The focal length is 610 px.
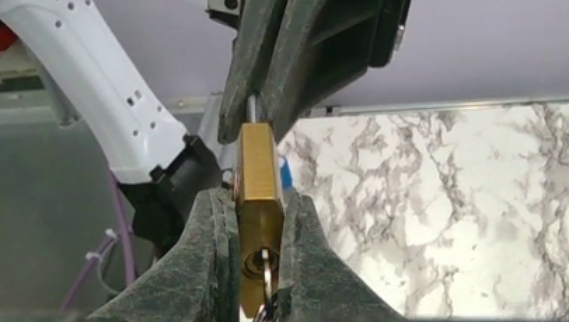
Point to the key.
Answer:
(264, 266)

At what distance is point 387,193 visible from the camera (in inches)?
26.60

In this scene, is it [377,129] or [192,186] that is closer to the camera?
[192,186]

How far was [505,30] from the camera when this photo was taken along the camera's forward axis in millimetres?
745

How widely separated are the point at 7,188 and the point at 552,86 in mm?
728

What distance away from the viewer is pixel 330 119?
0.789 meters

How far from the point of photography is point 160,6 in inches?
31.01

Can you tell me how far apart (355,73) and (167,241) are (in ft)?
1.299

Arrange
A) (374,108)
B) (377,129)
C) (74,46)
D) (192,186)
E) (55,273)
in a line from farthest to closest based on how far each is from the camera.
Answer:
(374,108) > (377,129) > (55,273) > (192,186) > (74,46)

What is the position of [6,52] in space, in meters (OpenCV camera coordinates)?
(-1.321, -0.519, 2.866)

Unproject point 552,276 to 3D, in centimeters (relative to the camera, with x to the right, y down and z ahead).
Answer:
(24.8, 10.6, 56.3)

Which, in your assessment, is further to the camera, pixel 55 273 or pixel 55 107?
pixel 55 107

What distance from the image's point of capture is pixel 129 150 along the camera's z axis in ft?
1.714

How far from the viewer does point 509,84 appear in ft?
2.612

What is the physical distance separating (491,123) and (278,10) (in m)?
0.607

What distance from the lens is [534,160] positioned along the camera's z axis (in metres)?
0.674

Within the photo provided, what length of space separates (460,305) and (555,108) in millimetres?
310

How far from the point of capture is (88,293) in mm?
644
